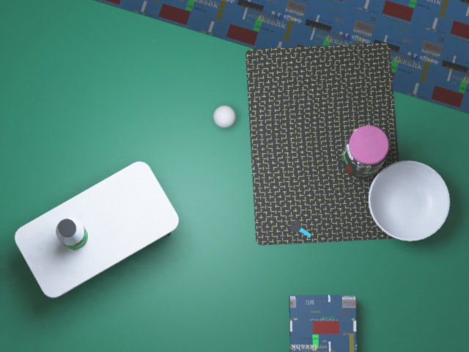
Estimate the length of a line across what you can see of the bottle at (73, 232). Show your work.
Actual size: about 4.5 cm
Edge pixels: (62, 242), (82, 225)
Apparent size = sqrt((82 - 62)^2 + (242 - 225)^2) = 26 px
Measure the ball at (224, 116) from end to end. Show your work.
Actual size: about 4.1 cm
Edge pixels: (224, 105), (224, 127)
Apparent size = 127 - 105 = 22 px
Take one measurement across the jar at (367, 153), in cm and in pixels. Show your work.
Actual size: about 7.3 cm
Edge pixels: (346, 142), (383, 161)
Apparent size = sqrt((383 - 346)^2 + (161 - 142)^2) = 42 px
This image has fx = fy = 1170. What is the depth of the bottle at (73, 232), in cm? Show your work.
Distance = focal length * actual size / apparent size = 1170 * 4.5 / 26 = 202.5 cm
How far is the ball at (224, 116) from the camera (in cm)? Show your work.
Distance = focal length * actual size / apparent size = 1170 * 4.1 / 22 = 218.0 cm
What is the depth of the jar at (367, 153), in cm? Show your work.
Distance = focal length * actual size / apparent size = 1170 * 7.3 / 42 = 203.4 cm
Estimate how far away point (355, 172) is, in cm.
214.9
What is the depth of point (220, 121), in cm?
218.1
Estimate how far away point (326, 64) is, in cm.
224.1
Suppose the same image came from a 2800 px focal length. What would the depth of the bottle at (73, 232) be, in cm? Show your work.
Distance = focal length * actual size / apparent size = 2800 * 4.5 / 26 = 484.6 cm
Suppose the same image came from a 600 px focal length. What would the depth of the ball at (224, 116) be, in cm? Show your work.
Distance = focal length * actual size / apparent size = 600 * 4.1 / 22 = 111.8 cm
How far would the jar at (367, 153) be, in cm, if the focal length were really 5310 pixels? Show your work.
Distance = focal length * actual size / apparent size = 5310 * 7.3 / 42 = 922.9 cm
